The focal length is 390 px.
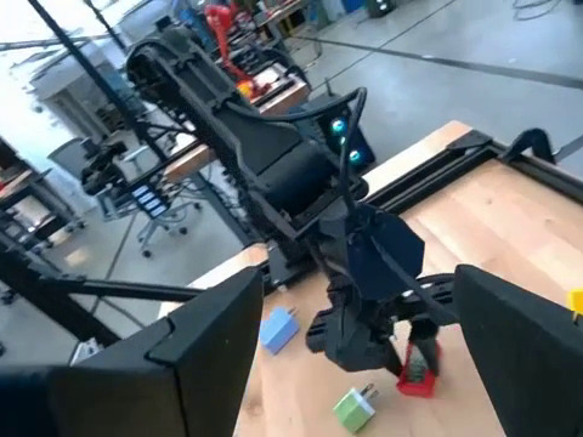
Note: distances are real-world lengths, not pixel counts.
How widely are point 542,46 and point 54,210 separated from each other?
546.5 centimetres

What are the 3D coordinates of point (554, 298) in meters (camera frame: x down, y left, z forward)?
(0.085, -0.280, 0.394)

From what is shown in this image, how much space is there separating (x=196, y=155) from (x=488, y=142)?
145.0 centimetres

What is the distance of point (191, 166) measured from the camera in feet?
6.138

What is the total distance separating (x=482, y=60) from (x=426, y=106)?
2.061ft

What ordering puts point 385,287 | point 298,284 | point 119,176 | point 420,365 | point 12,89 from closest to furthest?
point 385,287, point 420,365, point 298,284, point 119,176, point 12,89

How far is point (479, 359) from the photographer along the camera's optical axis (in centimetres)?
8.9

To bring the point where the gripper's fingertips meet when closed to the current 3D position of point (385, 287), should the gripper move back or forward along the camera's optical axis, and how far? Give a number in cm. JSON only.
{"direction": "forward", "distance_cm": 18.0}

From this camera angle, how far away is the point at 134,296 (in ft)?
2.173

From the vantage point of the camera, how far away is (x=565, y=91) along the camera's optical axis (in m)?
2.103

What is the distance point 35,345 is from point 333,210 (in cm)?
382.0

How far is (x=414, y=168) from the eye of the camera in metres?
0.702

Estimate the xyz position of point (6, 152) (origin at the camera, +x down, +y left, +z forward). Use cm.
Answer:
(-77.6, 332.3, 490.0)

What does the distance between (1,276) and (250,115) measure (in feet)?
1.591

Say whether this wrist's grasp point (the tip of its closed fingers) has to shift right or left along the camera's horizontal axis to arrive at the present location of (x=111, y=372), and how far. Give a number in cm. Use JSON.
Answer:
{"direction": "left", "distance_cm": 4.1}

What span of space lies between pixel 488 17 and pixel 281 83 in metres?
2.784

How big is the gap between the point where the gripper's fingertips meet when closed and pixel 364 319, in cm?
24.4

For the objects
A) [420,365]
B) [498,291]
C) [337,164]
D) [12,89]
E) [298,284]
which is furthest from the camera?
[12,89]

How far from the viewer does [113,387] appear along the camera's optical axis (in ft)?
0.151

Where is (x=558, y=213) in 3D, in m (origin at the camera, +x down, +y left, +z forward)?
(-0.007, -0.341, 0.473)

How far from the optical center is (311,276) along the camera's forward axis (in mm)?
661

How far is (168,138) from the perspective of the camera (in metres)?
2.155

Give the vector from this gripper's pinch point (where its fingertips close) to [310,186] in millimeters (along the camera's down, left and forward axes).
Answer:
(-45, 4, 226)

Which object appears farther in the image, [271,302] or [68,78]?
[68,78]

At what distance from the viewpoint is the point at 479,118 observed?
2401 mm

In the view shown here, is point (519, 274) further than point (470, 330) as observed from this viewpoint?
Yes

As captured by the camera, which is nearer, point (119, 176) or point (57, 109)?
point (119, 176)
